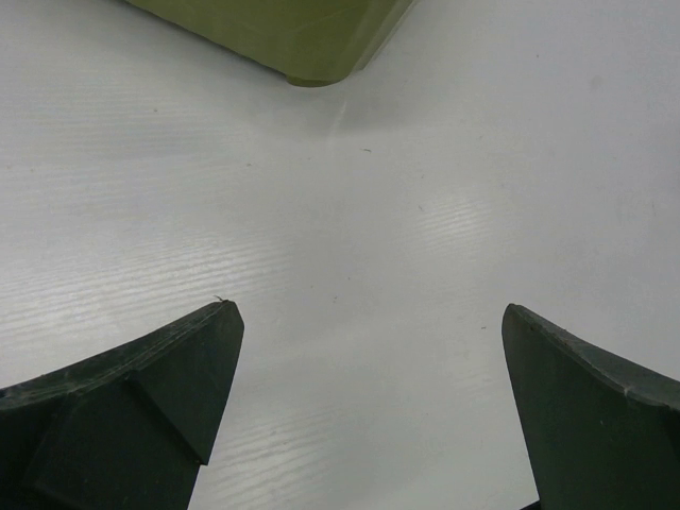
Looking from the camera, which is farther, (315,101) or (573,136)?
(573,136)

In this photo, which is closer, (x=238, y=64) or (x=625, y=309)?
(x=238, y=64)

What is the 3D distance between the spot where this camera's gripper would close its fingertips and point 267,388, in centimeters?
18.9

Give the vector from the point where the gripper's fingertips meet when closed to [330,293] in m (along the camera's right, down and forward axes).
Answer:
(-0.016, 0.010, 0.187)

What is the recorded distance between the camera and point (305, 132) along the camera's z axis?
1.151ft

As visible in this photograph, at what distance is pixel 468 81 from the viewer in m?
0.40

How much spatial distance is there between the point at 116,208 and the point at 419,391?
0.799 ft

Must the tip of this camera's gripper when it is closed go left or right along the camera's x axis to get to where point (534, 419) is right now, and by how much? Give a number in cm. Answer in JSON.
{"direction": "right", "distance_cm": 4.0}

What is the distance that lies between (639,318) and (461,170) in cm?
22.4

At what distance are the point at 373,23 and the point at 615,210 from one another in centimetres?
30.4

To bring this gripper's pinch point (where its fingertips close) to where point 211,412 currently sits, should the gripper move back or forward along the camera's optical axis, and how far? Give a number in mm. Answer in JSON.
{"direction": "back", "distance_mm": 18}

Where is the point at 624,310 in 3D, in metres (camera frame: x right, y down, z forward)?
(0.266, 0.052, 0.405)

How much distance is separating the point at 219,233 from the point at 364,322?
0.394 feet

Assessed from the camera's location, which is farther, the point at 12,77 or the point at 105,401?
the point at 12,77

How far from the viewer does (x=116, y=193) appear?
0.31m

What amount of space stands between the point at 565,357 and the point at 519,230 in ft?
1.04

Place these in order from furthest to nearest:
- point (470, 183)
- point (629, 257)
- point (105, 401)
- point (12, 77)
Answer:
1. point (629, 257)
2. point (470, 183)
3. point (12, 77)
4. point (105, 401)

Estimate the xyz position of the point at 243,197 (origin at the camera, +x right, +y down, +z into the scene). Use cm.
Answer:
(-6.6, -4.0, 33.1)

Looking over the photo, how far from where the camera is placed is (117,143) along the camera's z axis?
31.6 centimetres

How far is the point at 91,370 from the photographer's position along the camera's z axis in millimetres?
93

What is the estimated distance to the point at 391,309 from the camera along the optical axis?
0.35 m

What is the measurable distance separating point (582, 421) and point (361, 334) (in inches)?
10.11

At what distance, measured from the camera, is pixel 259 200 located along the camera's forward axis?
33.4cm

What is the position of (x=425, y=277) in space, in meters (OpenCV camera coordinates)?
(0.068, 0.018, 0.357)

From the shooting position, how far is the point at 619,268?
0.41 m

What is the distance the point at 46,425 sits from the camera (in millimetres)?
71

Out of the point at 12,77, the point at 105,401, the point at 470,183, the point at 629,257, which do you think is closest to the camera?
the point at 105,401
